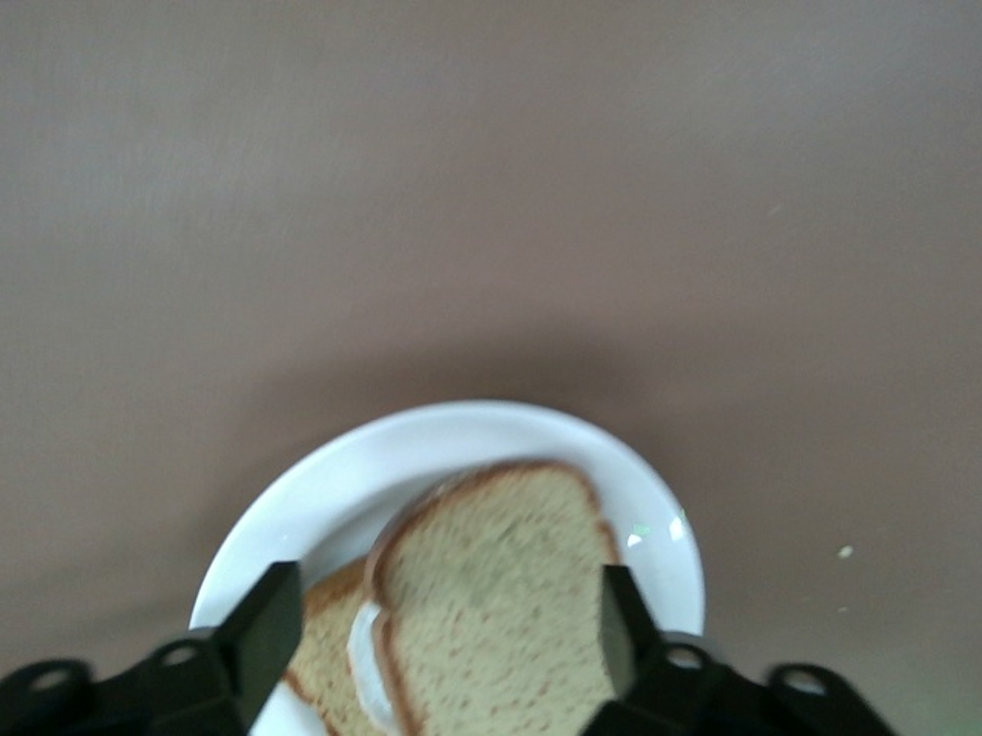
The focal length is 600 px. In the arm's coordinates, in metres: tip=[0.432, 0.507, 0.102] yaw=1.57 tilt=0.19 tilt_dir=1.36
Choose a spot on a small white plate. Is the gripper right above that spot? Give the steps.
Small white plate: at (339, 485)
Going straight down, the gripper lands at: (431, 498)
Error right in the picture ≈ -0.035 m
Error up in the picture ≈ 0.003 m
Picture right, in the arm's axes = (cos(yaw), sin(yaw)) = (cos(1.57), sin(1.57)) = (0.001, 1.000)
Picture up, in the arm's axes = (-sin(yaw), cos(yaw)) = (-1.000, 0.001)
Move = error right × picture right + error up × picture up = -0.035 × (0.001, 1.000) + 0.003 × (-1.000, 0.001) = (-0.003, -0.035) m
Goal = tip + move = (0.432, 0.507) + (-0.003, -0.035) = (0.429, 0.472) m
Distance to move = √((-0.003)² + (-0.035)²) = 0.035 m
Lined up (within 0.02 m)? 0.035 ≥ 0.02, so no
